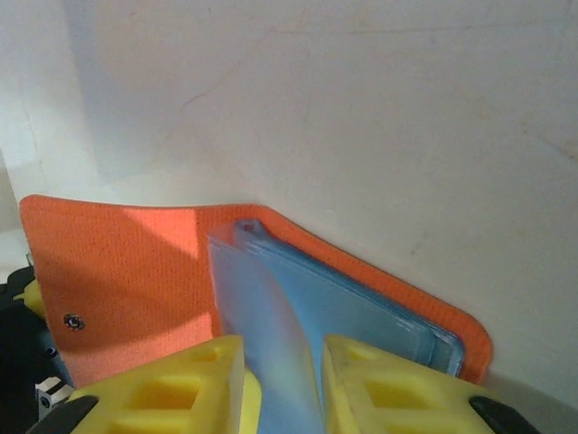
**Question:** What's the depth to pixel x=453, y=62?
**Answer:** approximately 0.070 m

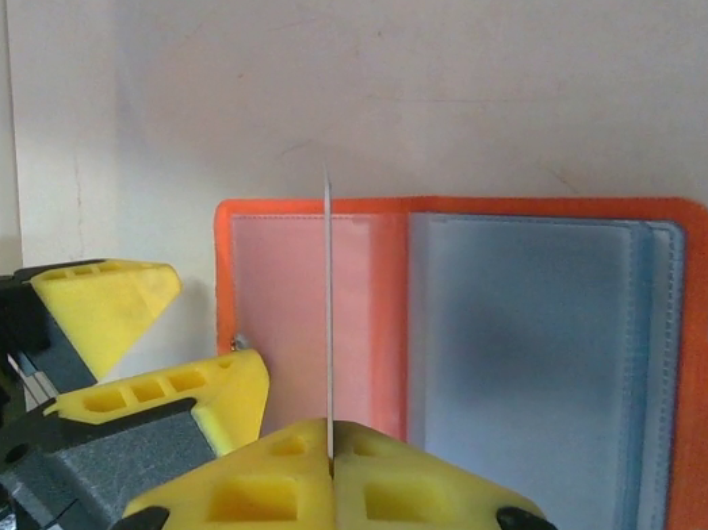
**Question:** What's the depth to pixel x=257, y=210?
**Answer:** approximately 0.224 m

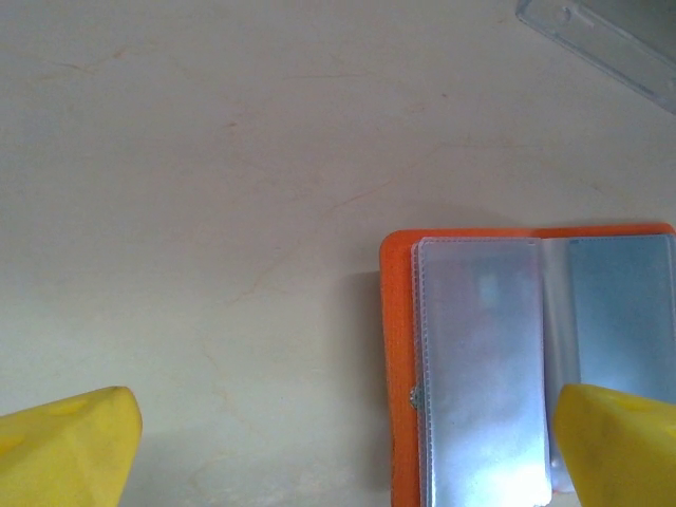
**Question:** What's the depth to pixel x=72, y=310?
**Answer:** approximately 0.129 m

